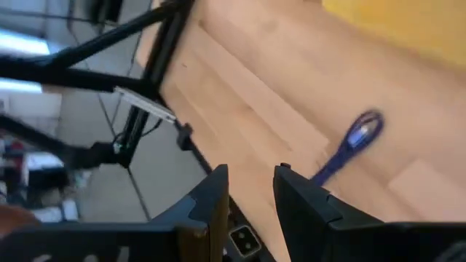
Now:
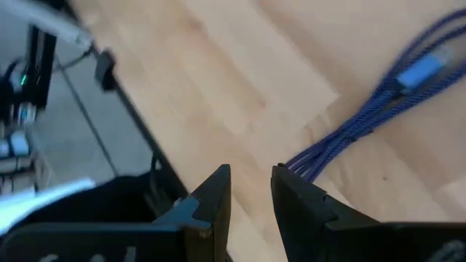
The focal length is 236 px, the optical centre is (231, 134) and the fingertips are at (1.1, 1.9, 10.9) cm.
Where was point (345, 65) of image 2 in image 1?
[330, 126]
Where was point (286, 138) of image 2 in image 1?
[305, 168]
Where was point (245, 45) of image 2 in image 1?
[278, 118]
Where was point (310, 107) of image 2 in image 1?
[316, 149]
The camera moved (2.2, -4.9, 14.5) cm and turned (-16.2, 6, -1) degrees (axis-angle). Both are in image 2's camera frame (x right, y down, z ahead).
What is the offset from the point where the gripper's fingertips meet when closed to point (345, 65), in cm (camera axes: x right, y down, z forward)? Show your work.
Same point in image 1: (330, 126)
Lens distortion: small
Without the rotation = (330, 126) rotated by (16.2, -6, 1) degrees = (307, 60)
Shift in x = 307 - 345 = -38 px
Pixels from centre = 307 - 231 = 76 px
Depth = (focal length × move right - pixels from centre × move ahead) / shift = (236 × 2.2 - 76 × 14.5) / (-38) = (519.2 - 1102) / (-38) = -582.8 / (-38) = 15.3 cm
Right of the camera = (x - centre x) × depth / focal length = (345 - 231) × 15.3 / 236 = 7.4 cm
Down from the camera = (y - centre y) × depth / focal length = (65 - 134) × 15.3 / 236 = -4.5 cm
From the fingertips = (right, down, depth) - fingertips = (7.4, -4.5, 15.3) - (1.1, 1.9, 10.9) = (6.3, -6.4, 4.4) cm
Between the fingers? no
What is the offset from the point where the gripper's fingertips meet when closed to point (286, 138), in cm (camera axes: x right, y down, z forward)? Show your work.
Same point in image 1: (305, 168)
Lens distortion: small
Without the rotation = (305, 168) rotated by (16.2, -6, 1) degrees = (278, 102)
Shift in y = 102 - 138 = -36 px
Pixels from centre = 102 - 134 = -32 px
Depth = (focal length × move down - pixels from centre × move ahead) / shift = (236 × (-4.9) - (-32) × 14.5) / (-36) = (-1156.4 - (-464)) / (-36) = -692.4 / (-36) = 19.2 cm
Right of the camera = (x - centre x) × depth / focal length = (286 - 231) × 19.2 / 236 = 4.5 cm
Down from the camera = (y - centre y) × depth / focal length = (138 - 134) × 19.2 / 236 = 0.3 cm
From the fingertips = (right, down, depth) - fingertips = (4.5, 0.3, 19.2) - (1.1, 1.9, 10.9) = (3.4, -1.6, 8.3) cm
Between the fingers? no
